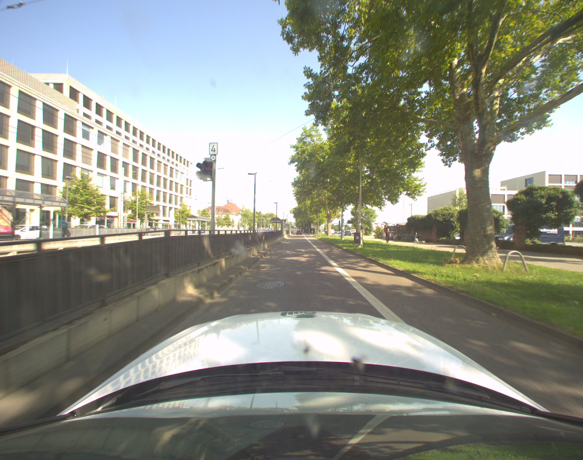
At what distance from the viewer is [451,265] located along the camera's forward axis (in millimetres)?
8045

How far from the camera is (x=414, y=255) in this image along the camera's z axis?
11.4 m

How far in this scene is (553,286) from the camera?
527 centimetres

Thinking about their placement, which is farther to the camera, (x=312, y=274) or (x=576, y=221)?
(x=576, y=221)

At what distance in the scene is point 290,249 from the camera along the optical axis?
17600mm

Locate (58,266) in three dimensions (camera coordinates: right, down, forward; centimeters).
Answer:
(-523, 82, 481)

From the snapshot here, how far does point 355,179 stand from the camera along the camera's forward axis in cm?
2050

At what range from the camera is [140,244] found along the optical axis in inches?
731

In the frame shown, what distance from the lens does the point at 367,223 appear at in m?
64.5

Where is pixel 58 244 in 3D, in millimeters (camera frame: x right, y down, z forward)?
(-13266, 846, 12217)

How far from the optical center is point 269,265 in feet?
31.9

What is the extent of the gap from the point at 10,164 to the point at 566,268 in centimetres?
4970

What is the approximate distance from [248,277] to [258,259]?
13.9ft

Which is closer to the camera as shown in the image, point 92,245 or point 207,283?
point 207,283

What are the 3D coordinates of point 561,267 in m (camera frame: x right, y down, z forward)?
(10.05, 1.46, 8.25)

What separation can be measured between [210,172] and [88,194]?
33.2m

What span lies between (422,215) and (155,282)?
100 feet

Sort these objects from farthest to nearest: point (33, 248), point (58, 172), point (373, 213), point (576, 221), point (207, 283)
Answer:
point (373, 213)
point (58, 172)
point (576, 221)
point (33, 248)
point (207, 283)

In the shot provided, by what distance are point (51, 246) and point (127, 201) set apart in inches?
1308

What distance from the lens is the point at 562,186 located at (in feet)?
44.7

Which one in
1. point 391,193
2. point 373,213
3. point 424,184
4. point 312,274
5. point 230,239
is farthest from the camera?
point 373,213

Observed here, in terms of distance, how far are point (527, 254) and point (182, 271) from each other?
694 inches

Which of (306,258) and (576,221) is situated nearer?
(306,258)
